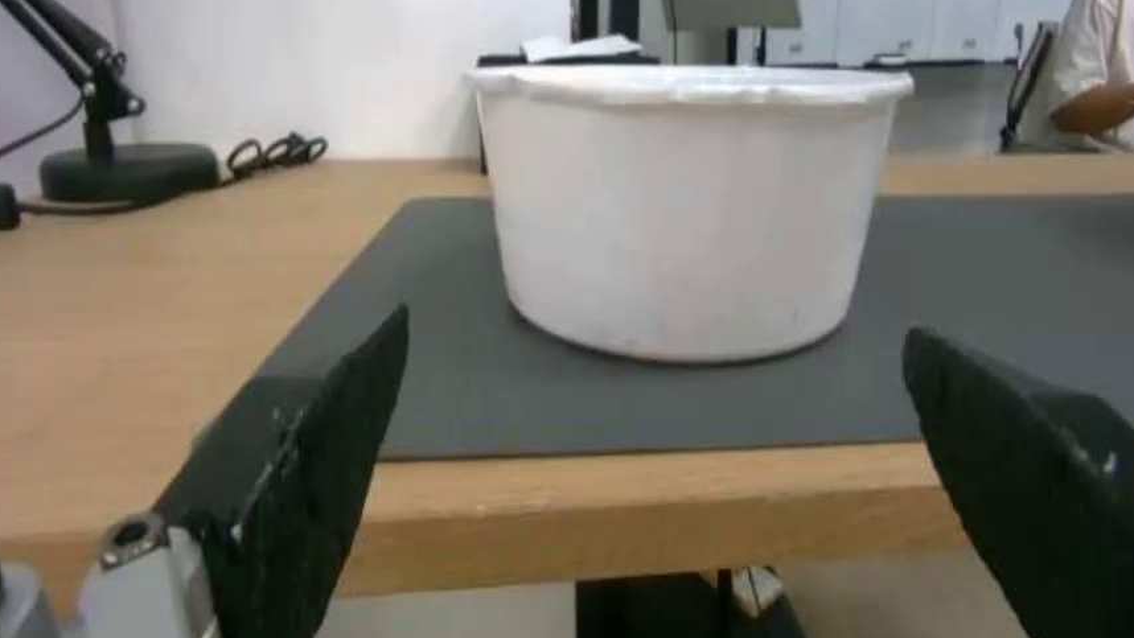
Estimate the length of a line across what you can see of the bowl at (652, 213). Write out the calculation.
Actual size: about 18.6 cm
Endpoints: (493, 212), (871, 216)
Size in pixels = sqrt((871 - 493)^2 + (216 - 212)^2) = 378 px
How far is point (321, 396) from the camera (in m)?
0.098
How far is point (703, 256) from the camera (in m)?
0.278
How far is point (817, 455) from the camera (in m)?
0.249
